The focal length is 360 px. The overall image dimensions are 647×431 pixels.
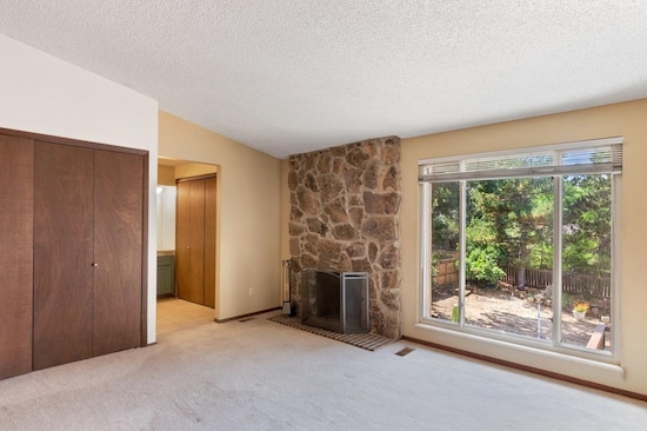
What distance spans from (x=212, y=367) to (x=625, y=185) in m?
3.87

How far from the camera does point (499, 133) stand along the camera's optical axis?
353cm

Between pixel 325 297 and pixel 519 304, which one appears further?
pixel 325 297

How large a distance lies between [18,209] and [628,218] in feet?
16.9

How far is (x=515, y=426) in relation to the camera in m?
2.33

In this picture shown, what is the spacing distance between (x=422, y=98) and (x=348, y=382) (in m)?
2.54

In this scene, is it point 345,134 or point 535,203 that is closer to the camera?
point 535,203

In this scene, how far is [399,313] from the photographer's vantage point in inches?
166

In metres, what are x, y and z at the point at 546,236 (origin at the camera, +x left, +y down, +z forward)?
(-2.07, 0.19, 3.28)

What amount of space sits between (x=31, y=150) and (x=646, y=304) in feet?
17.5

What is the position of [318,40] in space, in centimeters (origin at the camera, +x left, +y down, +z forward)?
(3, -122, 257)

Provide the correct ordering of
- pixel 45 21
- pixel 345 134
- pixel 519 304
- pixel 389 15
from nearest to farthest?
1. pixel 389 15
2. pixel 45 21
3. pixel 519 304
4. pixel 345 134

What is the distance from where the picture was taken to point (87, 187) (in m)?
3.73

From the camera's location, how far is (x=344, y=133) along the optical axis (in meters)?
4.34

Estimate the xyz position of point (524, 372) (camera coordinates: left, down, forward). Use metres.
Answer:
(-1.84, 1.44, 3.21)

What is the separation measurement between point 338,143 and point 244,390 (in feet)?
10.1

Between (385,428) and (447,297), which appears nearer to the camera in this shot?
(385,428)

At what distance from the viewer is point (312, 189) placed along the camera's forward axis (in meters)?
5.27

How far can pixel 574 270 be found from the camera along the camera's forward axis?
3.12 m

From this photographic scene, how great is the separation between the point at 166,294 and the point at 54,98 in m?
3.90

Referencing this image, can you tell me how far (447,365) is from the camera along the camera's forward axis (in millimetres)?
3387

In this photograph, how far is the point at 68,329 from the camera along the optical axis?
11.7ft

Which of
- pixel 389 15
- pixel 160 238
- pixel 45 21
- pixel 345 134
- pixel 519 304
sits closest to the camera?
pixel 389 15
